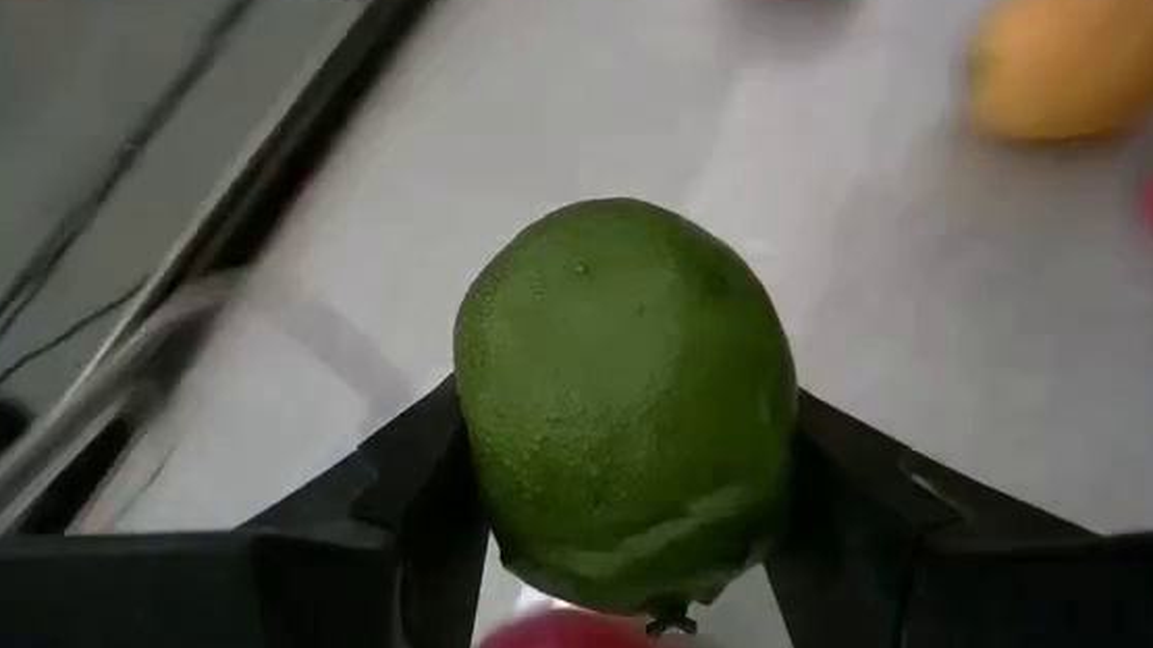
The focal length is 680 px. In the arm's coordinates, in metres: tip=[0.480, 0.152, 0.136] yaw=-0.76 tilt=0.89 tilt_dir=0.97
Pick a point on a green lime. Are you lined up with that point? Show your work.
Green lime: pixel (624, 391)
Where the gripper would land if lowered vertically: (615, 399)
Error right in the picture ~ 0.004 m
Error up in the picture ~ -0.011 m
Picture right, in the arm's axes = (cos(yaw), sin(yaw)) = (cos(-0.76), sin(-0.76)) = (0.725, -0.689)
Picture up, in the arm's axes = (-sin(yaw), cos(yaw)) = (0.689, 0.725)
Move = error right * picture right + error up * picture up = 0.004 * (0.725, -0.689) + (-0.011) * (0.689, 0.725) = (-0.005, -0.011) m
New position = tip + move = (0.480, 0.152) + (-0.005, -0.011) = (0.475, 0.141) m
Length of the move = sqrt((-0.005)**2 + (-0.011)**2) = 0.012 m
Lined up (within 0.02 m)? 0.012 < 0.02, so yes
